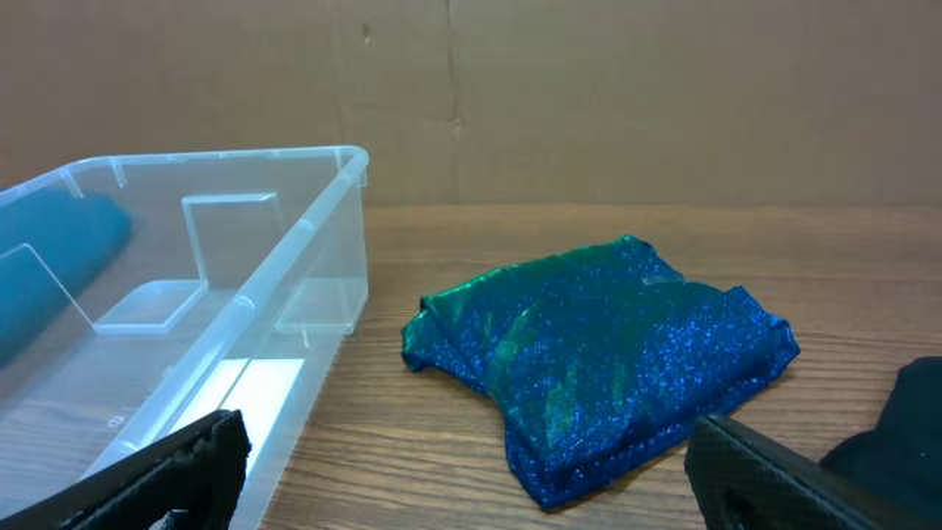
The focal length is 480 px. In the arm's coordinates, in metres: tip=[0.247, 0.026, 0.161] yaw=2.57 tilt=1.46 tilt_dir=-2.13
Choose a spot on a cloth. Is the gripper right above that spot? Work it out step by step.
Cloth: at (610, 351)
Spot straight below the gripper: below the picture
Gap right in the picture ≈ 0.082 m
Gap up in the picture ≈ 0.170 m
Picture right, in the arm's axes = (cos(yaw), sin(yaw)) = (cos(2.57), sin(2.57)) = (-0.841, 0.541)
Picture up, in the arm's axes = (-sin(yaw), cos(yaw)) = (-0.541, -0.841)
Move = gap right * picture right + gap up * picture up = 0.082 * (-0.841, 0.541) + 0.170 * (-0.541, -0.841) = (-0.161, -0.099) m
Goal = tip + move = (0.247, 0.026) + (-0.161, -0.099) = (0.086, -0.073) m
Distance to move = sqrt((-0.161)^2 + (-0.099)^2) = 0.189 m
Lined up (within 0.02 m)? 0.189 >= 0.02, so no
